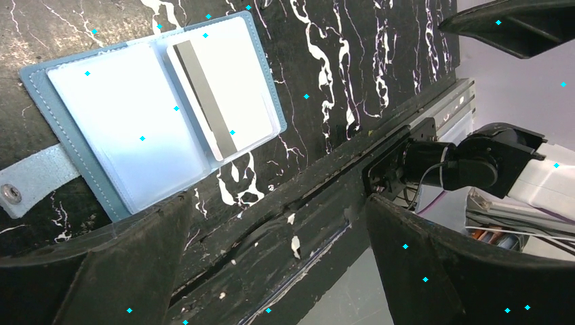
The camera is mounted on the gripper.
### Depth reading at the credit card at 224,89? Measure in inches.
8.4 inches

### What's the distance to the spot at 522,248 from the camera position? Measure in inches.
25.1 inches

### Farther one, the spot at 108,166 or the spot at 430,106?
the spot at 430,106

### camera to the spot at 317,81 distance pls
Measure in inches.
11.9 inches

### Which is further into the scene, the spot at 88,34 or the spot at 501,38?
the spot at 501,38

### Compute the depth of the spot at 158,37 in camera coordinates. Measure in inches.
7.6 inches

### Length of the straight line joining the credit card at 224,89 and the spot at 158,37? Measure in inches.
2.1 inches

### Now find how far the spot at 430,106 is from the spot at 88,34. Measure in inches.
19.0 inches

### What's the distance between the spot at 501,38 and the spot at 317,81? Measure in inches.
6.0 inches

